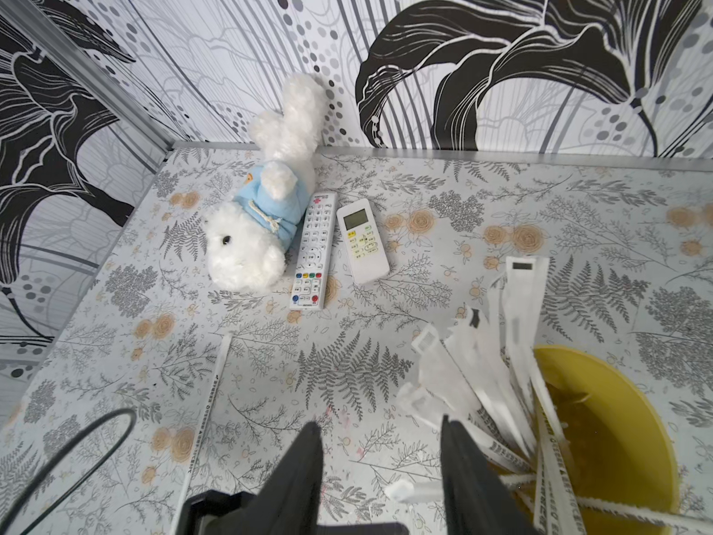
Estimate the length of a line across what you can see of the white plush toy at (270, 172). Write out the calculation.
Real size ≈ 30.1 cm
Edge pixels: (227, 288), (308, 75)
Apparent size = √((308 − 227)² + (288 − 75)²) = 228 px
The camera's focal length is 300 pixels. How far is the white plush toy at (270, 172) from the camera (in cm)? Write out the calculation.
Distance = focal length × real size ÷ apparent size = 300 × 30.1 ÷ 228 = 39.6 cm
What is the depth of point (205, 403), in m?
0.414
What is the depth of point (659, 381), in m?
0.308
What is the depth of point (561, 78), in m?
0.374
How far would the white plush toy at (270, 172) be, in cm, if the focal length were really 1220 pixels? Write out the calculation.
Distance = focal length × real size ÷ apparent size = 1220 × 30.1 ÷ 228 = 161.1 cm
